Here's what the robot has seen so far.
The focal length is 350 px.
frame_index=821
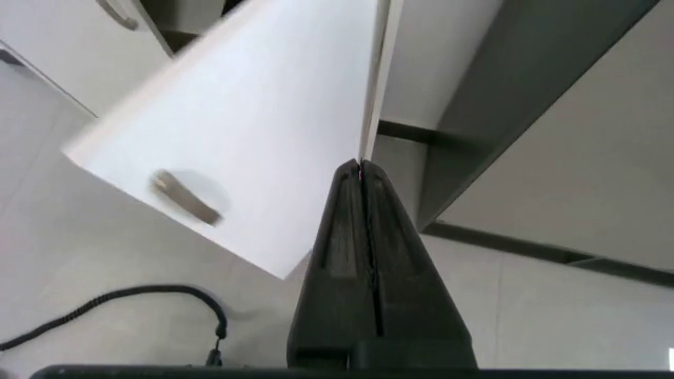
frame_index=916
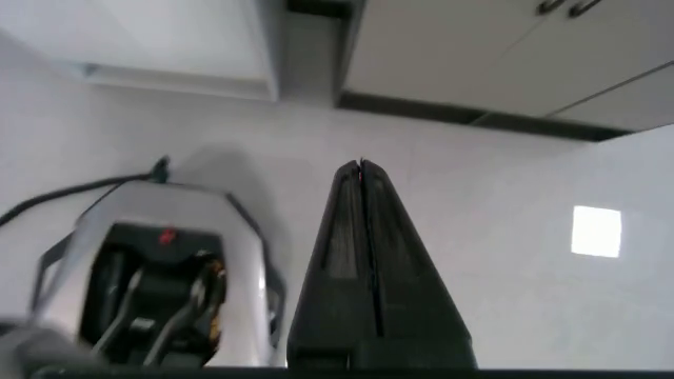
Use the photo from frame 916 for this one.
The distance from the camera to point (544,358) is 122.4 centimetres.
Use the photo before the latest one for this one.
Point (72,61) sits 53.7 centimetres from the camera.
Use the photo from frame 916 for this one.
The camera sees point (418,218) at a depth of 115.5 centimetres.
